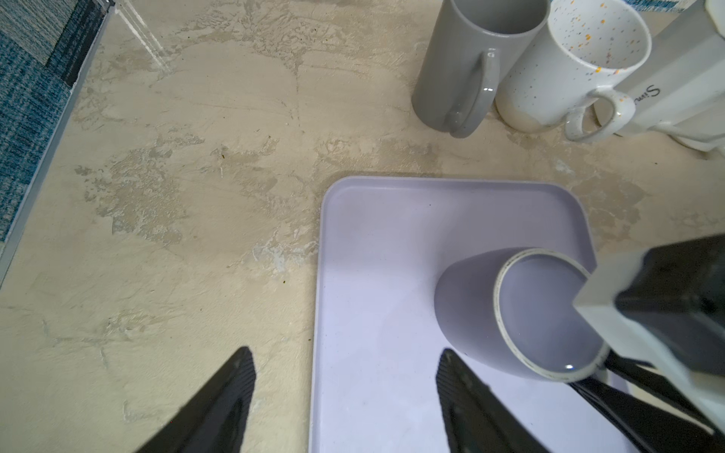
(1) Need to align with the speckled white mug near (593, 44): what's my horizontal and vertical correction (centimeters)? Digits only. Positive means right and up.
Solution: 25.2, 12.0
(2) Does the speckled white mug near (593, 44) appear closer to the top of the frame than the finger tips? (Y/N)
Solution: Y
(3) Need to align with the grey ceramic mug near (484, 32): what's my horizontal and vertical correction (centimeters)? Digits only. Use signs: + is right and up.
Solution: 10.4, 11.9
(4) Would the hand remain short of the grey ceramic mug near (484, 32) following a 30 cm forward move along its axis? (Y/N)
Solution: N
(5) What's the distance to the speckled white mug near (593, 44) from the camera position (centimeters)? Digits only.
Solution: 25.6
